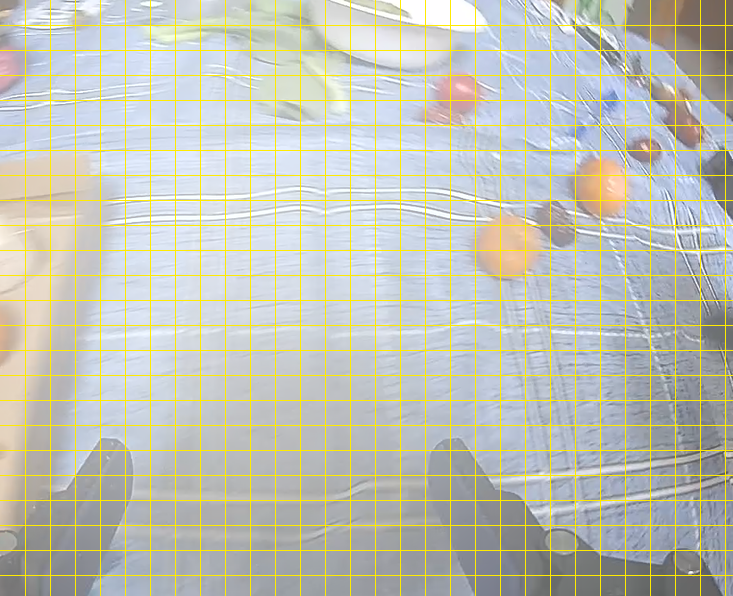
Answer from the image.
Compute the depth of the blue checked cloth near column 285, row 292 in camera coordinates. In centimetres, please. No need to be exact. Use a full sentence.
The camera sees the blue checked cloth near column 285, row 292 at a depth of 21 cm.
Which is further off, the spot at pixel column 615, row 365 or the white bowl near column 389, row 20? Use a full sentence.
Of the spot at pixel column 615, row 365 and the white bowl near column 389, row 20, the one farther from the camera is the white bowl near column 389, row 20.
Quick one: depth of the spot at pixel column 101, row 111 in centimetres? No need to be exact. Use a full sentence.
From where the picture was taken, the spot at pixel column 101, row 111 is about 28 cm away.
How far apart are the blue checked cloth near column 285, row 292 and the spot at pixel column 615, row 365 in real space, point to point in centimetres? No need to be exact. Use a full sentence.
From the blue checked cloth near column 285, row 292 to the spot at pixel column 615, row 365 it is 17 cm.
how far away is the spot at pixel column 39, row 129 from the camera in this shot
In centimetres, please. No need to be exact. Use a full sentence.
The scene depth at the spot at pixel column 39, row 129 is 26 cm.
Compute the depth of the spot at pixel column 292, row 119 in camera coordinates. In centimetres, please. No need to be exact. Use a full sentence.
The z-distance from the camera to the spot at pixel column 292, row 119 is 27 cm.
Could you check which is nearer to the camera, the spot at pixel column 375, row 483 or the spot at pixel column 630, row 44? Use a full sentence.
For the spot at pixel column 375, row 483 versus the spot at pixel column 630, row 44, closer to the camera is the spot at pixel column 375, row 483.
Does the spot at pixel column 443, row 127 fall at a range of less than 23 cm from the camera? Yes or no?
no
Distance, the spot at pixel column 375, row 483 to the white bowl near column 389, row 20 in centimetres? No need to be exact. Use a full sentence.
A string stretched from the spot at pixel column 375, row 483 to the white bowl near column 389, row 20 would measure 28 cm.
